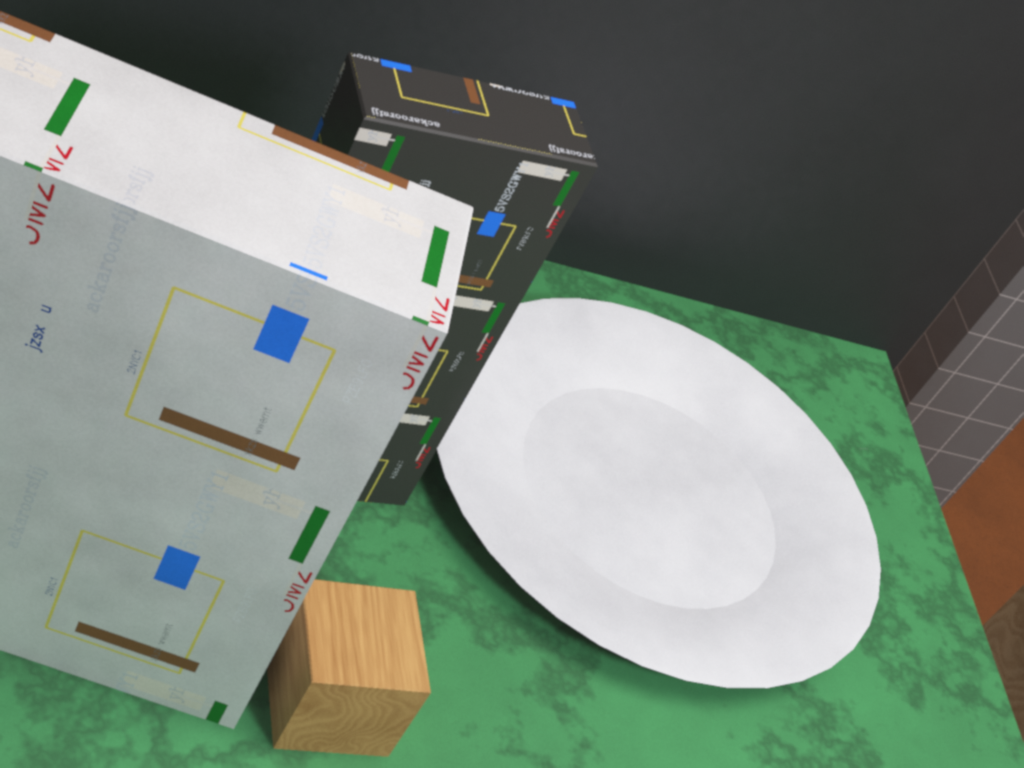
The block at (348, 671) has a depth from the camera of 53.4 cm.
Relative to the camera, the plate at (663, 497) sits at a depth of 71.3 cm.
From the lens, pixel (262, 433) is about 45.8 cm away.
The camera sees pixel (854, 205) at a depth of 79.6 cm.
